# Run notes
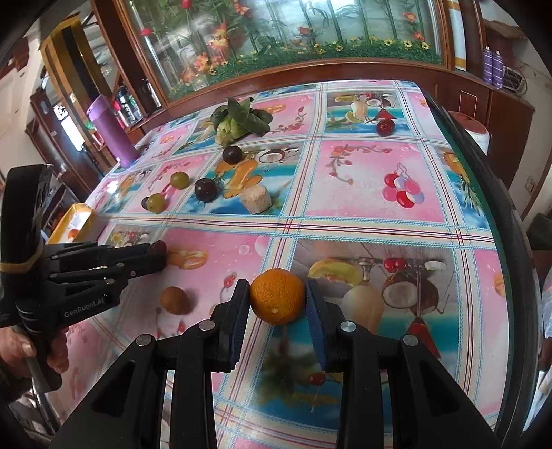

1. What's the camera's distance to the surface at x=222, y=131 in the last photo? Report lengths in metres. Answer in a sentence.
Looking through the camera, the surface at x=222, y=131 in the last photo is about 0.280 m away.
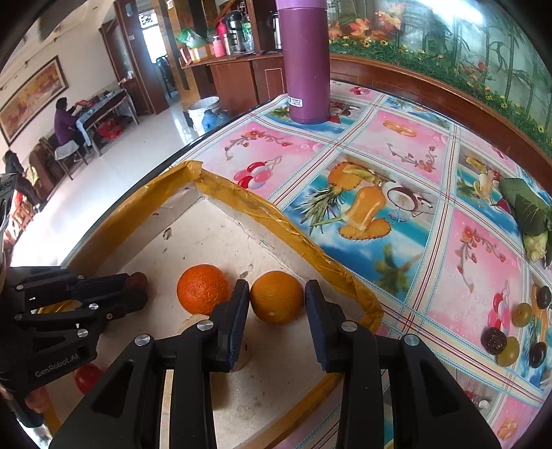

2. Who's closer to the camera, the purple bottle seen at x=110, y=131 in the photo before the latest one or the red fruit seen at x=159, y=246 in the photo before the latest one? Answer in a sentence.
Between the purple bottle seen at x=110, y=131 in the photo before the latest one and the red fruit seen at x=159, y=246 in the photo before the latest one, the one more in the foreground is the red fruit.
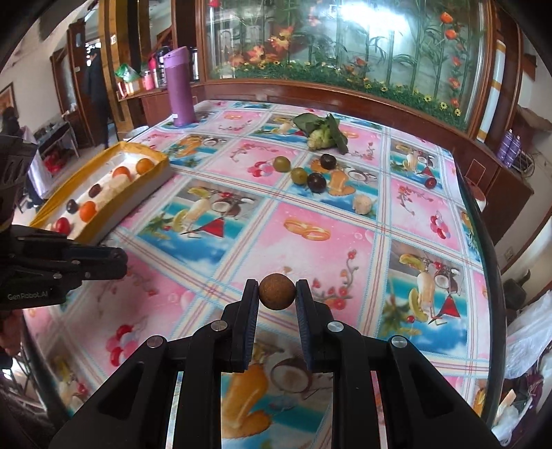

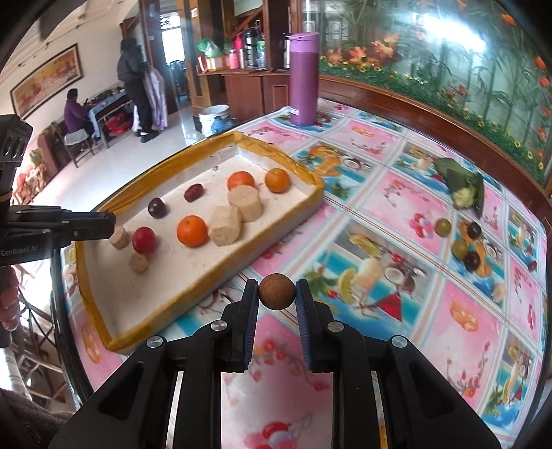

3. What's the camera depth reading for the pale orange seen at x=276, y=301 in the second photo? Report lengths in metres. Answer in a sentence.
The z-distance from the camera to the pale orange seen at x=276, y=301 in the second photo is 0.104 m.
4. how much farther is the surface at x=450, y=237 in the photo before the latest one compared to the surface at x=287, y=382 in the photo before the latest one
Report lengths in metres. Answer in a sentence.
Compared with the surface at x=287, y=382 in the photo before the latest one, the surface at x=450, y=237 in the photo before the latest one is farther from the lens by 0.096 m.
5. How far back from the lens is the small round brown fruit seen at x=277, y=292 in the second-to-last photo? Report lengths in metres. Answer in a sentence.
By my estimate, the small round brown fruit seen at x=277, y=292 in the second-to-last photo is 0.109 m from the camera.
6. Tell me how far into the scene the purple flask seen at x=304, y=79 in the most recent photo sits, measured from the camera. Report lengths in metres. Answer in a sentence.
Looking through the camera, the purple flask seen at x=304, y=79 in the most recent photo is about 0.353 m away.
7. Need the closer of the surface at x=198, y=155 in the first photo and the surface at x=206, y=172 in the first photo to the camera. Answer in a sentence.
For the surface at x=198, y=155 in the first photo versus the surface at x=206, y=172 in the first photo, closer to the camera is the surface at x=206, y=172 in the first photo.
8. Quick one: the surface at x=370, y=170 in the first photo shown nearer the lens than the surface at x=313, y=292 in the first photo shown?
No.
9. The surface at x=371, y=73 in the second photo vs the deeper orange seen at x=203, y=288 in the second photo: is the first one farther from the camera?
Yes.
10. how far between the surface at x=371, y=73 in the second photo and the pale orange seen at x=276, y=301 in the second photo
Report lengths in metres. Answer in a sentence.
The segment joining the surface at x=371, y=73 in the second photo and the pale orange seen at x=276, y=301 in the second photo has a length of 1.139 m.
